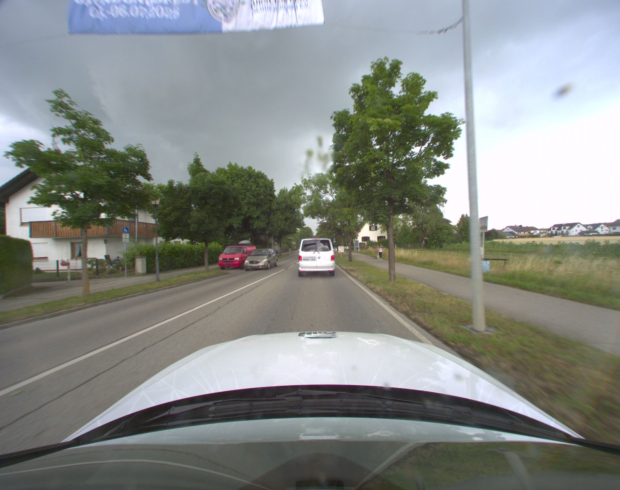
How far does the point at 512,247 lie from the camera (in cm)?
3121

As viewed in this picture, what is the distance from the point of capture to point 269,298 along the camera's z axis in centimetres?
703

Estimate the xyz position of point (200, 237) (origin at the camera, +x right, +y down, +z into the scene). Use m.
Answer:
(-6.54, -0.36, 13.31)

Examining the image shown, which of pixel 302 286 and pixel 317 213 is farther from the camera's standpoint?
pixel 317 213

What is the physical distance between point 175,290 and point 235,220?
22.4 m

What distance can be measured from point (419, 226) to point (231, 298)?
5006cm

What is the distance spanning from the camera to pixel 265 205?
32561 millimetres

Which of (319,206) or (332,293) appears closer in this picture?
(332,293)

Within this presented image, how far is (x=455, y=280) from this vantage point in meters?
9.77

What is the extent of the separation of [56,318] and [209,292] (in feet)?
12.7

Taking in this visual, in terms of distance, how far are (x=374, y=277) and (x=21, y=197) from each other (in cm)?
2739

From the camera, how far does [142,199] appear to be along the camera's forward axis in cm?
884

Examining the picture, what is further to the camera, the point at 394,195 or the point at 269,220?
the point at 269,220

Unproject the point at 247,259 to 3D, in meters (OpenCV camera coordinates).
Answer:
(-5.55, 1.28, 19.31)

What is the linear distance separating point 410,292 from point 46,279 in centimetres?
2156

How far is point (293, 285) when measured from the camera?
30.8 ft

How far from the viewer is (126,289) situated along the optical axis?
31.4 ft

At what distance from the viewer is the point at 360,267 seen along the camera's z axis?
16.1 m

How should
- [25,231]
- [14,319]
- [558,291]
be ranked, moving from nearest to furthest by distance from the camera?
[14,319] → [558,291] → [25,231]

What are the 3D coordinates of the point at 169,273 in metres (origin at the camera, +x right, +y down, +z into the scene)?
(-10.20, 2.06, 16.32)

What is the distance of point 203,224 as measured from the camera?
41.2 feet

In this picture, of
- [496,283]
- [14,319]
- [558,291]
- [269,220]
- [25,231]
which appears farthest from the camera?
[269,220]

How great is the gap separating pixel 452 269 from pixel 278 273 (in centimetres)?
964
